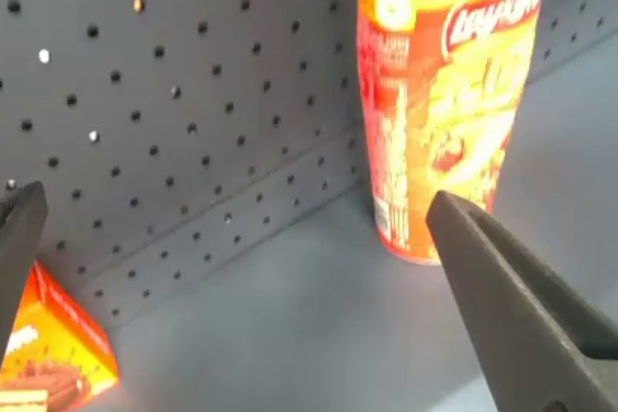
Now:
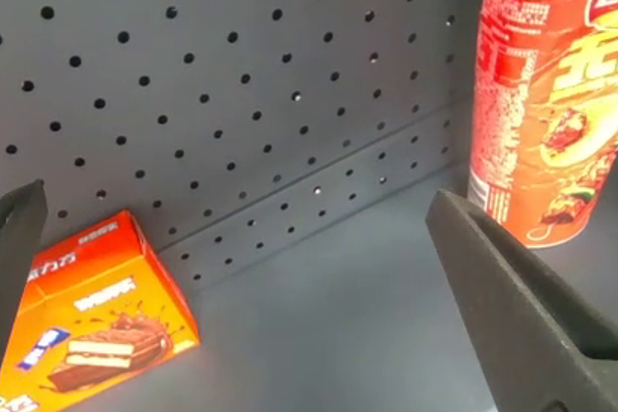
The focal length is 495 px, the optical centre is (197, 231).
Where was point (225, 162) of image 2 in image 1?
[127, 198]
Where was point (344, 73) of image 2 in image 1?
[238, 104]
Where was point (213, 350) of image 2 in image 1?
[133, 389]
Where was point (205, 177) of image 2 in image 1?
[108, 214]
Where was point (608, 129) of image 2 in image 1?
[486, 149]
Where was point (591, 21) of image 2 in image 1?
[449, 53]
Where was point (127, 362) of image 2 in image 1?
[43, 408]
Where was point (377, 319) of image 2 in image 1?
[293, 344]
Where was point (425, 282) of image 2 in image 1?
[338, 304]
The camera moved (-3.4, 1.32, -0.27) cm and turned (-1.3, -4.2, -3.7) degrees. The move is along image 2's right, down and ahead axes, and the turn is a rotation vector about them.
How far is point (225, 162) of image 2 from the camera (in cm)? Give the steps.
Same point in image 1: (127, 198)
Lens distortion: small
With the camera's turn undone = (127, 198) rotated by (1.3, 4.2, 3.7) degrees = (166, 184)
Parallax in x = 166 − 225 = -59 px
Pixels from centre = 166 − 197 = -31 px
Depth = (focal length × move right − pixels from centre × move ahead) ÷ parallax = (495 × (-3.4) − (-31) × (-0.27)) ÷ (-59) = (-1683 − 8.37) ÷ (-59) = -1691.37 ÷ (-59) = 28.7 cm
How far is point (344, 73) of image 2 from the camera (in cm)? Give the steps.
Same point in image 1: (238, 104)
Lens distortion: small
With the camera's turn undone = (238, 104) rotated by (1.3, 4.2, 3.7) degrees = (284, 95)
Parallax in x = 284 − 344 = -60 px
Pixels from centre = 284 − 197 = 87 px
Depth = (focal length × move right − pixels from centre × move ahead) ÷ parallax = (495 × (-3.4) − 87 × (-0.27)) ÷ (-60) = (-1683 − (-23.49)) ÷ (-60) = -1659.51 ÷ (-60) = 27.7 cm
